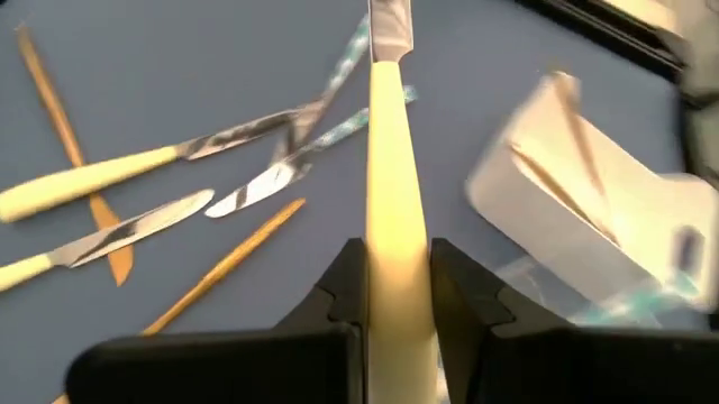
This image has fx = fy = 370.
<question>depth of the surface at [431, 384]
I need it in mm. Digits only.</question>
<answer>93</answer>
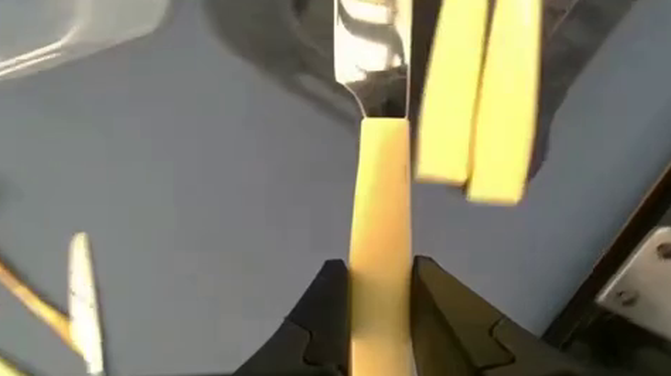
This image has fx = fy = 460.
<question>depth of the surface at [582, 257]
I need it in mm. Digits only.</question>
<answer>253</answer>
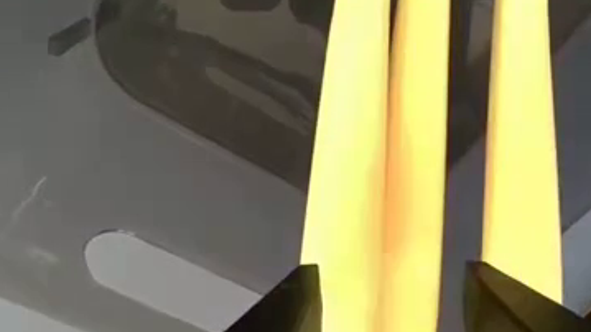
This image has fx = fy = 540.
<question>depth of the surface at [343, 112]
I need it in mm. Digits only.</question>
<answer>102</answer>
